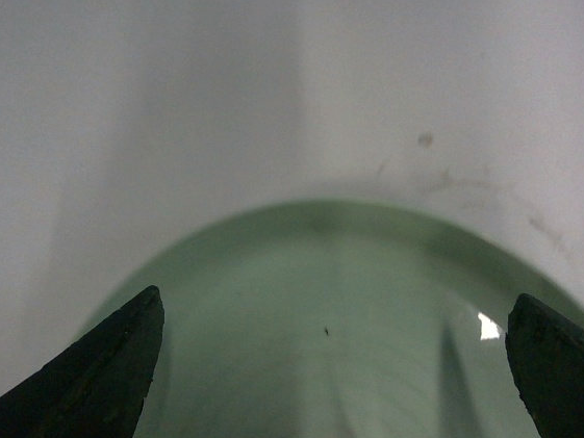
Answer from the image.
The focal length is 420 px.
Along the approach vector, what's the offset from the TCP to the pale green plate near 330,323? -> 2.1 centimeters
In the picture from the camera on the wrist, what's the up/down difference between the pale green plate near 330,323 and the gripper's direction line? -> 2.8 centimeters down
